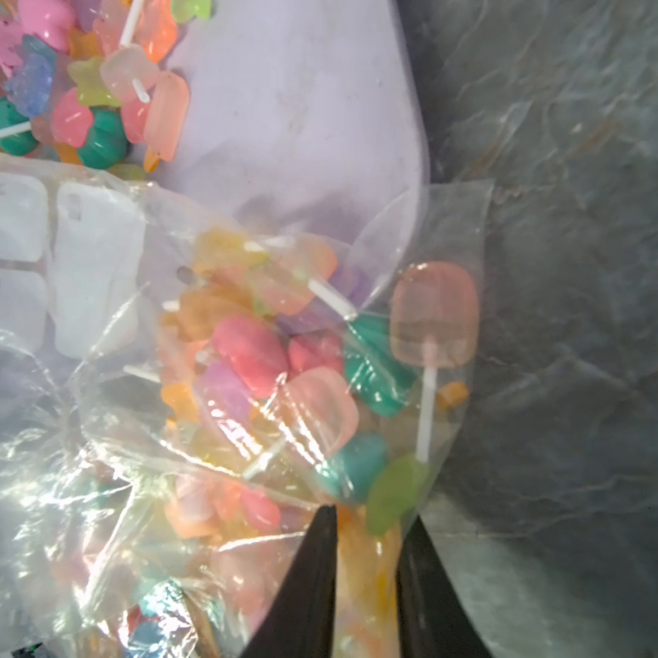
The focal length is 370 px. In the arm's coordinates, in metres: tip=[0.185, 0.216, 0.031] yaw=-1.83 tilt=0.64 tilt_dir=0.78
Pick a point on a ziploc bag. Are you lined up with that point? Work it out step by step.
Ziploc bag: at (21, 359)
Spot straight below the gripper: (362, 532)
Offset right in the picture ≈ -0.114 m
Offset up in the picture ≈ 0.034 m
Picture right, in the arm's axes = (cos(yaw), sin(yaw)) = (cos(-1.83), sin(-1.83)) = (-0.256, -0.967)
Picture up, in the arm's axes = (-sin(yaw), cos(yaw)) = (0.967, -0.256)
Move = offset right * picture right + offset up * picture up = -0.114 * (-0.256, -0.967) + 0.034 * (0.967, -0.256) = (0.062, 0.102) m
New position = tip + move = (0.185, 0.216) + (0.062, 0.102) = (0.247, 0.318) m
Length of the move = sqrt(0.062^2 + 0.102^2) = 0.119 m
Lined up (within 0.02 m)? 0.119 >= 0.02, so no
